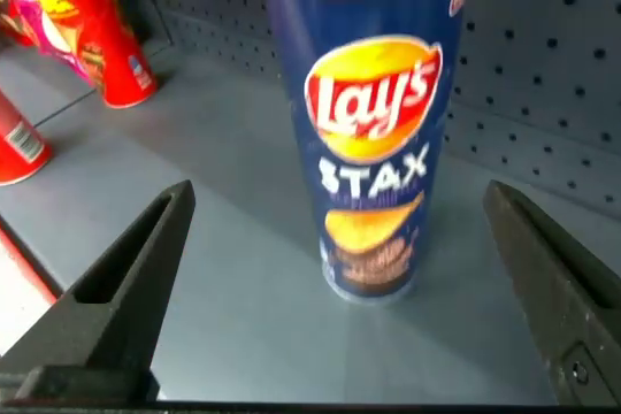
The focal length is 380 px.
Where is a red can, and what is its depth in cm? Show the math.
Location: (87, 21)
Endpoints: (78, 59), (128, 26)
Apparent size = sqrt((128 - 78)^2 + (59 - 26)^2) = 60 px
Real size: about 6.0 cm
Distance = focal length * real size / apparent size = 380 * 6.0 / 60 = 38.0 cm
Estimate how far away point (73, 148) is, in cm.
39.4
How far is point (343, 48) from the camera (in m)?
0.112
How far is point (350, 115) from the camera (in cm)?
13.1
